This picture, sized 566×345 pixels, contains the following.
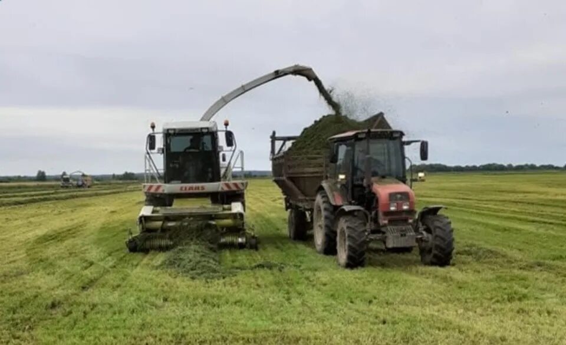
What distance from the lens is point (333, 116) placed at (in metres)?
16.9

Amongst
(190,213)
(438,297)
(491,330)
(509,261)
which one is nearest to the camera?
(491,330)

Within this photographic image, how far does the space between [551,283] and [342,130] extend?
7380 mm

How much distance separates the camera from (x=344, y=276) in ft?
33.3

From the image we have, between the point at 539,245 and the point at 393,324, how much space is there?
26.4ft

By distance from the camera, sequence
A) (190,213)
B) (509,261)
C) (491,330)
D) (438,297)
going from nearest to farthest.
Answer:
(491,330), (438,297), (509,261), (190,213)

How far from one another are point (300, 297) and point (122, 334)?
2.56m

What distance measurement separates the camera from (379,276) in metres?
10.1

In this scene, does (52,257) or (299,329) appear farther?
(52,257)

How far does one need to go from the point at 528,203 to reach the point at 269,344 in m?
23.5

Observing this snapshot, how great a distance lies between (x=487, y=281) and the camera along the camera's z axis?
9734mm

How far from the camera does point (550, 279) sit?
9.84 m

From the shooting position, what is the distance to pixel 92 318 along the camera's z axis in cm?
759

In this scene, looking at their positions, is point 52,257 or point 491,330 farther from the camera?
point 52,257

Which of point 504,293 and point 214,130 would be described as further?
point 214,130

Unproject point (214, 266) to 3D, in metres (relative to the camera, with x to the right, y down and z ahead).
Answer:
(-1.13, 1.56, 10.98)

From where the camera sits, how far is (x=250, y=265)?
1159cm

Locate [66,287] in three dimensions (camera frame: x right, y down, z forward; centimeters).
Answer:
(-309, 164, 949)

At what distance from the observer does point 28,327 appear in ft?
23.5

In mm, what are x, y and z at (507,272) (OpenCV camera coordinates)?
(3552, 1578, 10523)

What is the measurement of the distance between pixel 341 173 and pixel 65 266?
5228mm

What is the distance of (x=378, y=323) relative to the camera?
286 inches

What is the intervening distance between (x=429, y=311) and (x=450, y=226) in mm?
3541
